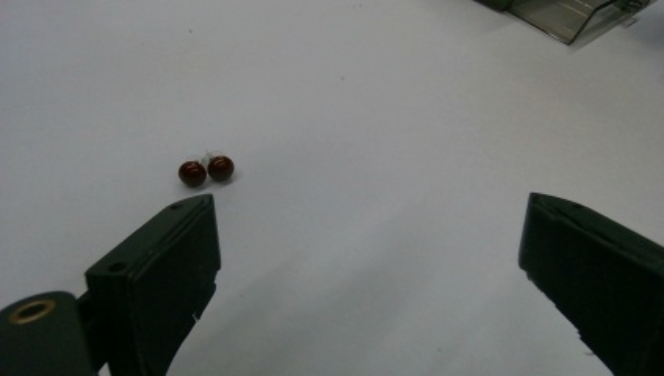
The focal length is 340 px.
Between the point at (392, 18) and the point at (644, 119), the one more in the foreground is the point at (644, 119).
The distance between the lens and the point at (531, 119) is 8.3 inches.
The vector from the point at (331, 47) to the point at (531, 119) has a length of 5.5 inches.
The camera is separated from the point at (174, 155) by 6.4 inches.
The camera is separated from the point at (299, 201) by 6.0 inches.
